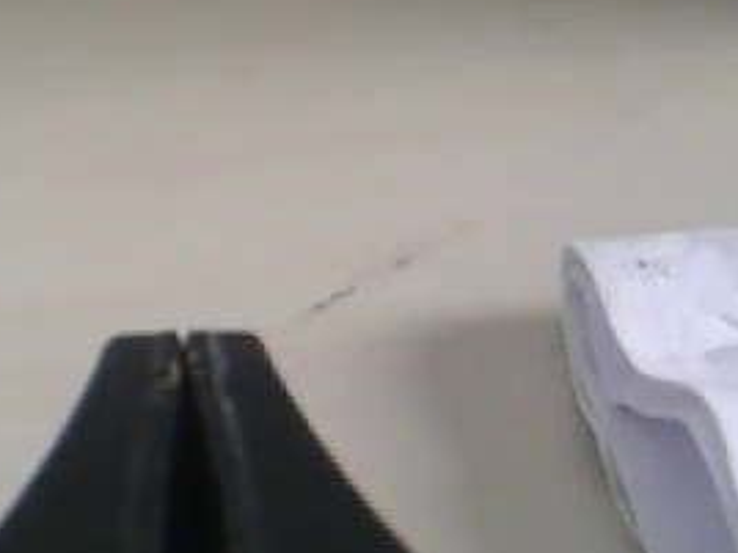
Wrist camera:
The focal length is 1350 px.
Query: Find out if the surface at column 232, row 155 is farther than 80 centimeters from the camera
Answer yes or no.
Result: no
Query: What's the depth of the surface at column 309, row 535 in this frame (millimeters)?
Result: about 87 millimeters
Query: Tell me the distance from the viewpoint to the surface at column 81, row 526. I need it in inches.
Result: about 3.4 inches
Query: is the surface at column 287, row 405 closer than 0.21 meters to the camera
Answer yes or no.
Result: yes
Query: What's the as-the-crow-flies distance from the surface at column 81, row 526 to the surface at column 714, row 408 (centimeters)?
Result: about 23.4 centimeters
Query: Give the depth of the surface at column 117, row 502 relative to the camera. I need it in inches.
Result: about 3.5 inches
